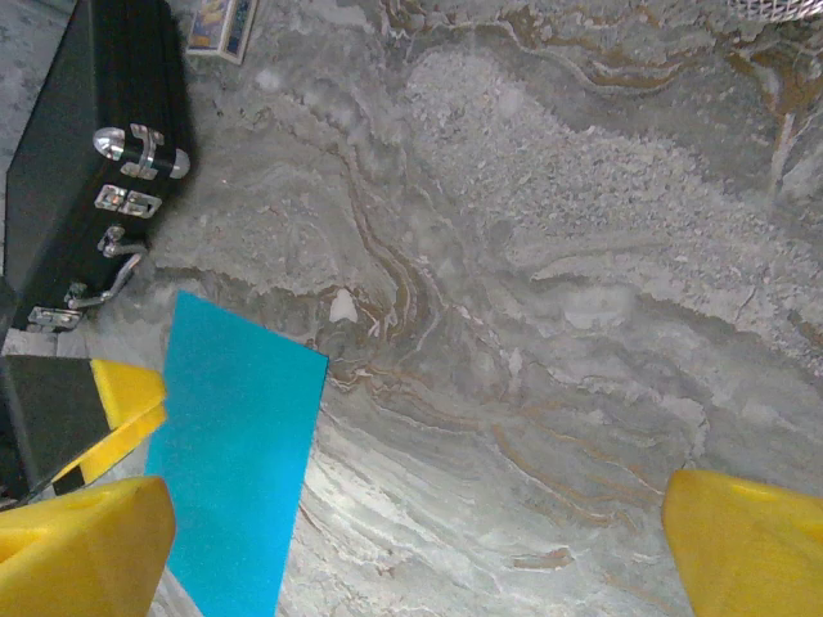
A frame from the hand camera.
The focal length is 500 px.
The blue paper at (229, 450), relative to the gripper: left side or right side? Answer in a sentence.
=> Compared with the jaws, the blue paper at (229, 450) is off to the left.
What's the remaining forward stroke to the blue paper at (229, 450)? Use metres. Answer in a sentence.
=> Looking down the gripper's axis, the fingertips are behind the blue paper at (229, 450) by 0.19 metres.
